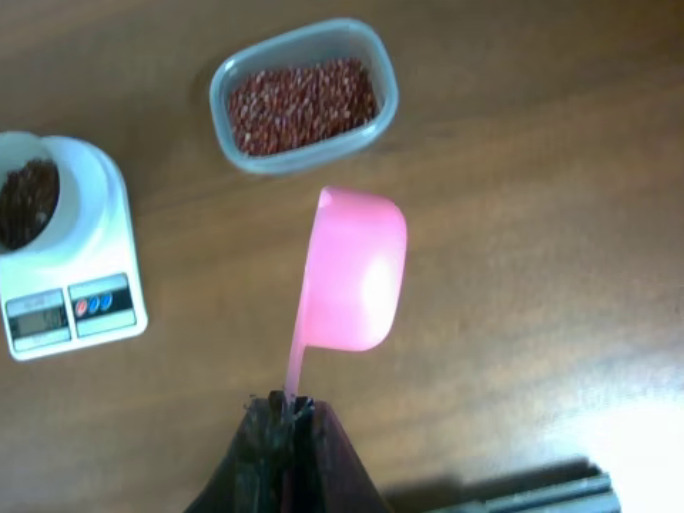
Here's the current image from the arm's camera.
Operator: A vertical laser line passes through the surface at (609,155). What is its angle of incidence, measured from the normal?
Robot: 0°.
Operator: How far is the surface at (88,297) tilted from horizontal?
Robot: 8°.
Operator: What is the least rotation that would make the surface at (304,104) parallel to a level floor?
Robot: 15°.
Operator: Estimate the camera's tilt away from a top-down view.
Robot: 11°.
